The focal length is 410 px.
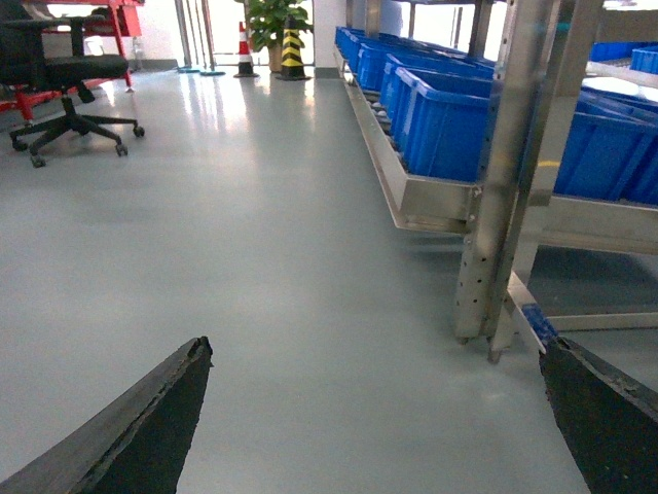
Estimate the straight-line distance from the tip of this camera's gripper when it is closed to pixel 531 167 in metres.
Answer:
0.662

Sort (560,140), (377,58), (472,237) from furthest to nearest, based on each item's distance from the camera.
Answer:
(377,58), (472,237), (560,140)

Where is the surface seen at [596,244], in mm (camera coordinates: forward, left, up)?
(867, -555, 25)

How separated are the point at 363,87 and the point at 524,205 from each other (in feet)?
3.573

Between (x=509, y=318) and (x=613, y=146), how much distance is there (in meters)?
0.395

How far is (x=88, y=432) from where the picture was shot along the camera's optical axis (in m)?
0.071

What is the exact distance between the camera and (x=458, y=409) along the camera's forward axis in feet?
2.531

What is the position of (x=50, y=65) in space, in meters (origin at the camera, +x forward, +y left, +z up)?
(1.844, 1.282, 0.861)

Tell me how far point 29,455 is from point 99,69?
1885 mm

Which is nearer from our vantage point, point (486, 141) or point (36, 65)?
point (486, 141)

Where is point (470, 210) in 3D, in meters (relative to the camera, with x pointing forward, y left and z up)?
(0.781, -0.256, 0.087)

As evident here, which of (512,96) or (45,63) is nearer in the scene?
(512,96)

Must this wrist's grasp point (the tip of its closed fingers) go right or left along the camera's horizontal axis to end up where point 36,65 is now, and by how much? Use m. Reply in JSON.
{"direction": "left", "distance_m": 1.320}

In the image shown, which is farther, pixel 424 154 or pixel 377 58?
pixel 377 58

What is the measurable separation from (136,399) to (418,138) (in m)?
0.806

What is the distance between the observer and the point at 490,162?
0.695m

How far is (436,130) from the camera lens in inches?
30.57

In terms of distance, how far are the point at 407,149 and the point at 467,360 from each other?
1.536 ft

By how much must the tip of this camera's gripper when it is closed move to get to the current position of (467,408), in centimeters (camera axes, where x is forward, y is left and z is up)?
(67.3, -24.0, -26.4)

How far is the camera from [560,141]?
2.058ft

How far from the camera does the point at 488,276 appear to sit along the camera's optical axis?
811 mm

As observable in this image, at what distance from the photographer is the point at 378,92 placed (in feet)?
5.176

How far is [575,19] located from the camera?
0.546 m

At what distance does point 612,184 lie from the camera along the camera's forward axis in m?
0.848

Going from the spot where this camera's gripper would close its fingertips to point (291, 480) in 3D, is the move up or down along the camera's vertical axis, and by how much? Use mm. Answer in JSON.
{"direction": "down", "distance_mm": 336}

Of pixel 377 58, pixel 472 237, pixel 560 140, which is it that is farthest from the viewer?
pixel 377 58
